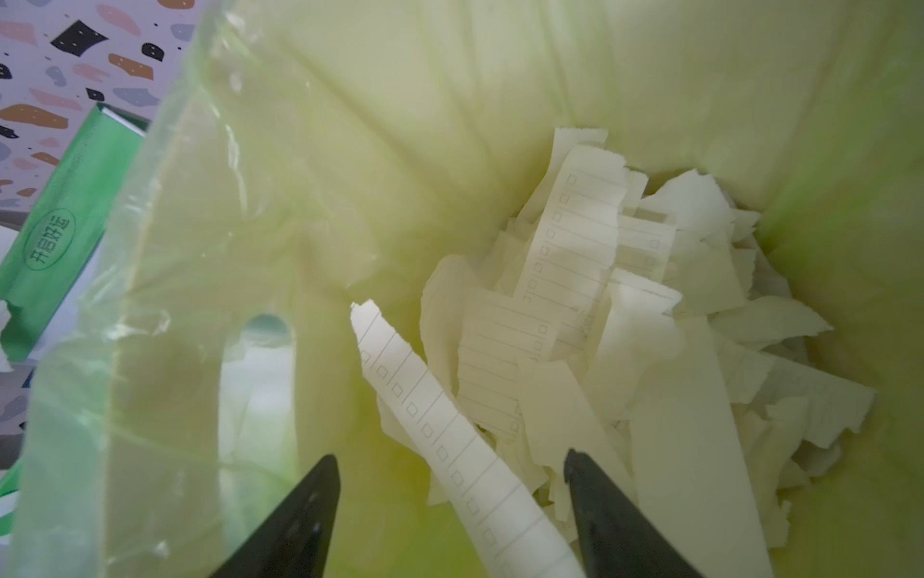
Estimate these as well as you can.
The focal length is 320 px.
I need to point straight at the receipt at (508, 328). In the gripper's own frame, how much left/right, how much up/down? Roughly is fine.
Right: 3cm, down: 2cm.
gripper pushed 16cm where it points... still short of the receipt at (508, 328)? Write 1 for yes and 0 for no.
0
